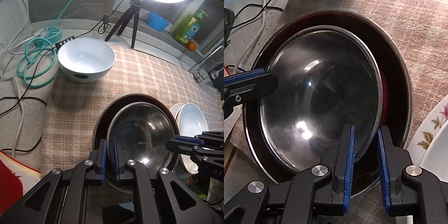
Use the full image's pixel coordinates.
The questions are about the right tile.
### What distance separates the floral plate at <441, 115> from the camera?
About 14.1 cm.

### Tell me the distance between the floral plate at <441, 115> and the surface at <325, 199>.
About 11.2 cm apart.

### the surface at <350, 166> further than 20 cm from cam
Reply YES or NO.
NO.

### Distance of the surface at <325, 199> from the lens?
Roughly 7.3 cm.

